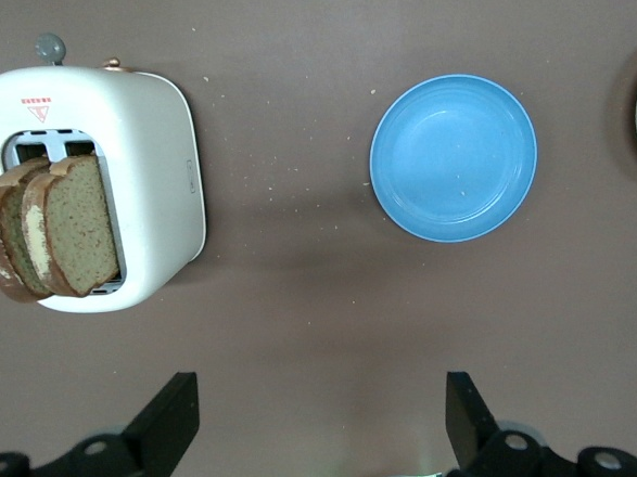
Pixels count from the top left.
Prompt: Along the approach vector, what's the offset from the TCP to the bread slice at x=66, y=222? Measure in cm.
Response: Close to 16.1cm.

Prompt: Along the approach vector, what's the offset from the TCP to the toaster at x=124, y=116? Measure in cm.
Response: Close to 20.4cm.

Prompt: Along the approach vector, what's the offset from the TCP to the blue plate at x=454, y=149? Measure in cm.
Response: Close to 35.9cm.

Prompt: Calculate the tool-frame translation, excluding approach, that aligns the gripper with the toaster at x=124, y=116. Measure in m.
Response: It's 0.183m left and 0.135m up.

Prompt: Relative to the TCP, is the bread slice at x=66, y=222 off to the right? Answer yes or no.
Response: no

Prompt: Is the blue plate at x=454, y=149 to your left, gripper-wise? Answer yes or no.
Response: no

